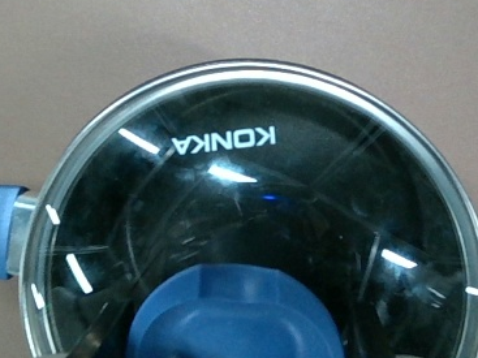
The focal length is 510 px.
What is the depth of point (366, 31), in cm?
25.6
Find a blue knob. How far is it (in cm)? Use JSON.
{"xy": [239, 336], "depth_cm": 13.2}
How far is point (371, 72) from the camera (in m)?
0.258
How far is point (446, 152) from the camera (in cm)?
26.0
